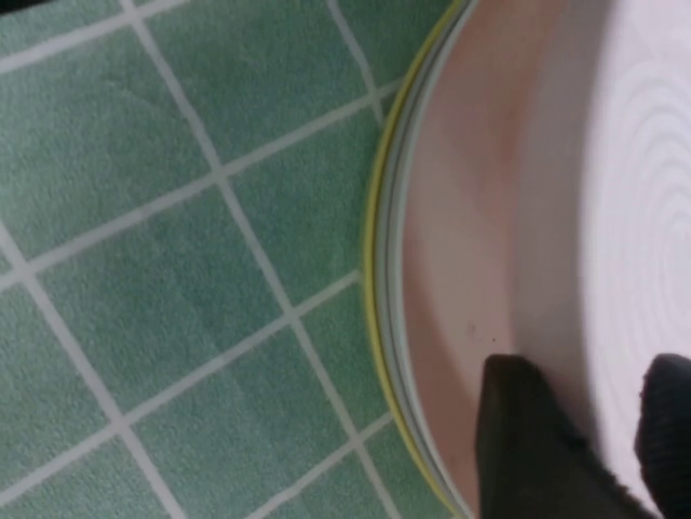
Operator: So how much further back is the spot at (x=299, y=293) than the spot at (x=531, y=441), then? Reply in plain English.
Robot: The offset in depth of the spot at (x=299, y=293) relative to the spot at (x=531, y=441) is 0.084m.
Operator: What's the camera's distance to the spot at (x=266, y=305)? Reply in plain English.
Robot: From where the picture was taken, the spot at (x=266, y=305) is about 0.164m away.
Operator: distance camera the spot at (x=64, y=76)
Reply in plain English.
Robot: The photo places the spot at (x=64, y=76) at a depth of 0.146m.
